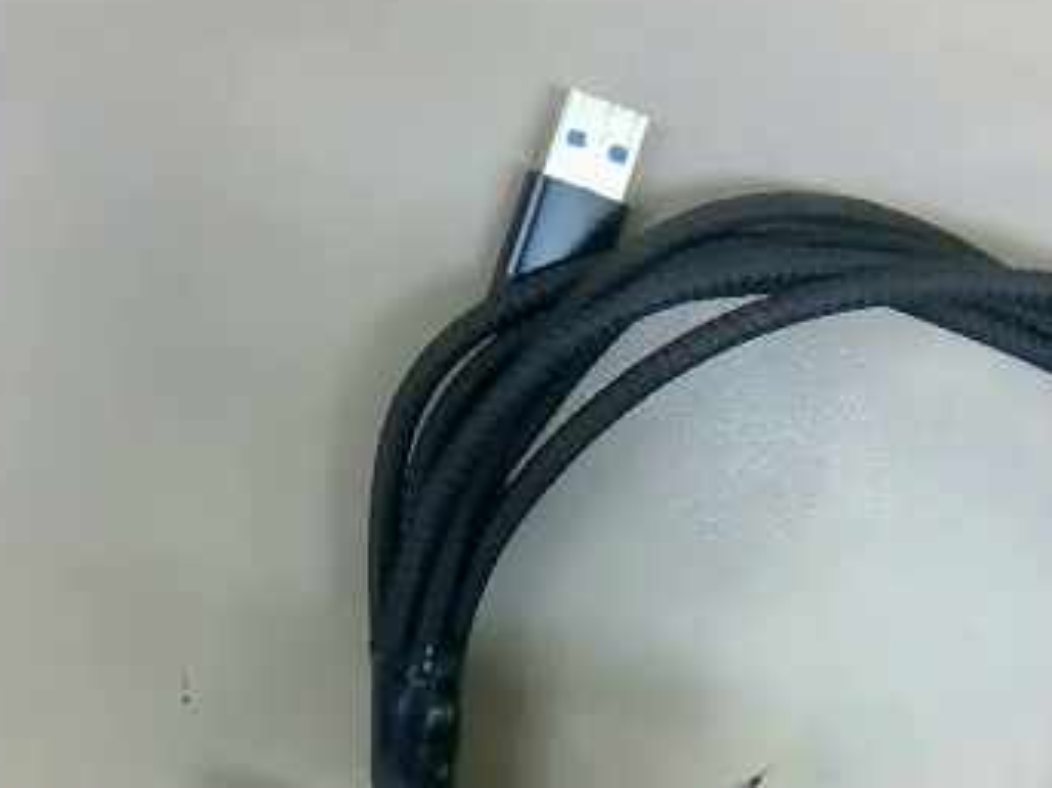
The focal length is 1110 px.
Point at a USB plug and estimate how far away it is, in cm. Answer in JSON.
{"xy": [572, 194], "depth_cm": 14.3}
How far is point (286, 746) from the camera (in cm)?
16.9
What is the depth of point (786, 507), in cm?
15.7
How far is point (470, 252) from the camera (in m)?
0.148
